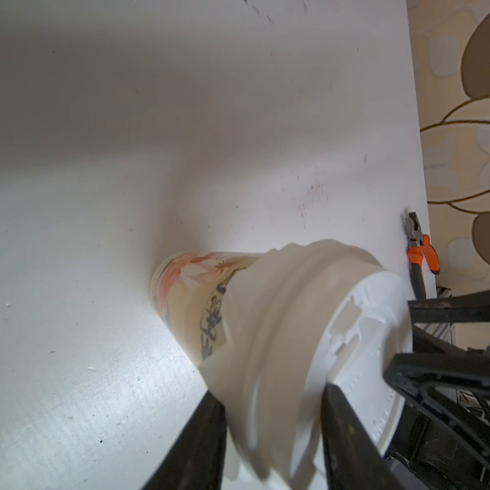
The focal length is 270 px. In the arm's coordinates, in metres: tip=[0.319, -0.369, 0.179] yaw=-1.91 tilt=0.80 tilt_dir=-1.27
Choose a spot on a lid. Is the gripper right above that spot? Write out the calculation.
Lid: pixel (306, 323)
Where the gripper would land: (274, 399)
Gap right in the image ≈ 0.001 m
Gap up in the image ≈ 0.028 m
Image right, in the arm's axes = (cos(yaw), sin(yaw)) = (cos(-1.91), sin(-1.91)) = (-0.333, -0.943)
Image up, in the arm's axes = (-sin(yaw), cos(yaw)) = (0.943, -0.333)
Move = gap right × image right + gap up × image up = 0.001 × (-0.333, -0.943) + 0.028 × (0.943, -0.333) = (0.026, -0.010) m
Goal = tip + move = (0.319, -0.369) + (0.026, -0.010) = (0.345, -0.379) m
Distance to move = √(0.026² + (-0.010)²) = 0.028 m
Lined up (within 0.02 m)? 0.028 ≥ 0.02, so no
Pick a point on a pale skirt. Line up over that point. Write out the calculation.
Pale skirt: pixel (222, 382)
Where the gripper would land: (274, 399)
Gap right in the image ≈ -0.017 m
Gap up in the image ≈ 0.009 m
Image right, in the arm's axes = (cos(yaw), sin(yaw)) = (cos(-1.91), sin(-1.91)) = (-0.333, -0.943)
Image up, in the arm's axes = (-sin(yaw), cos(yaw)) = (0.943, -0.333)
Move = gap right × image right + gap up × image up = -0.017 × (-0.333, -0.943) + 0.009 × (0.943, -0.333) = (0.014, 0.013) m
Goal = tip + move = (0.319, -0.369) + (0.014, 0.013) = (0.333, -0.356) m
Distance to move = √(0.014² + 0.013²) = 0.019 m
Lined up to begin with (within 0.02 m)? 0.019 < 0.02, so yes
